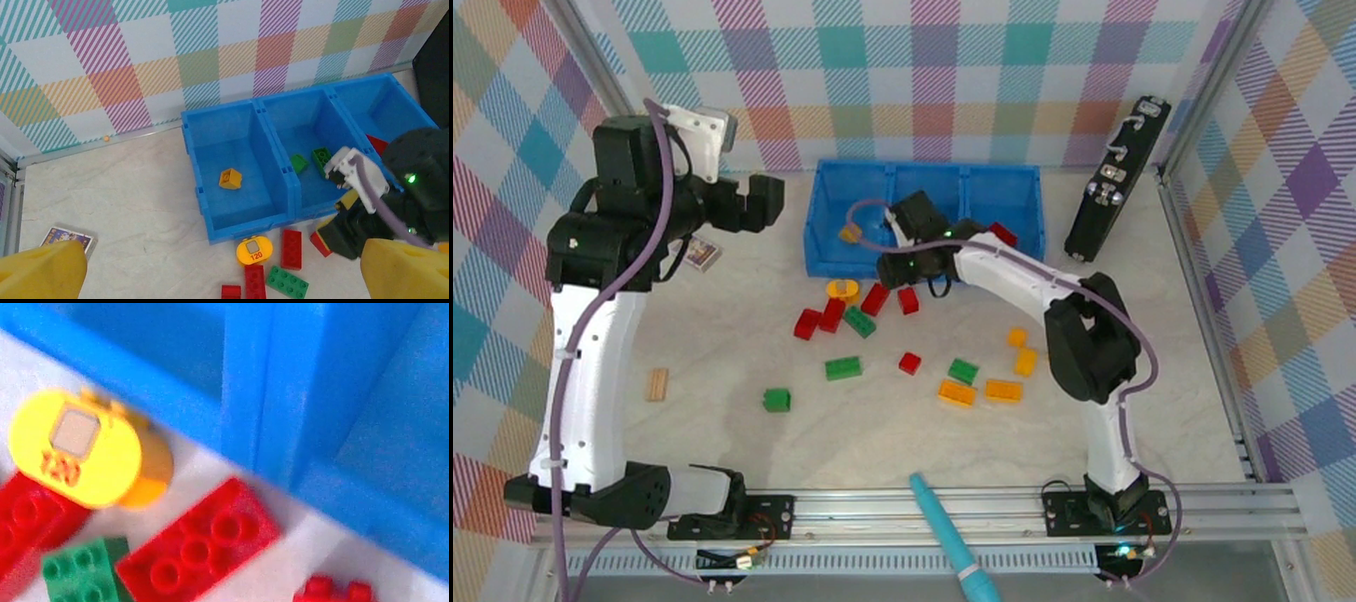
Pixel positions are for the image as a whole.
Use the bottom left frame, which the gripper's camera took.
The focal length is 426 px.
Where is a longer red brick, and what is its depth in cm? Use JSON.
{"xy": [197, 561], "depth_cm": 17.3}
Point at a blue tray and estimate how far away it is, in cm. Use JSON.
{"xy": [268, 360], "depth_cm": 9.9}
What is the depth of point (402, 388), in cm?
18.3
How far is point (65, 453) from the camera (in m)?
0.175
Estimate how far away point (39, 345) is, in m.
0.160
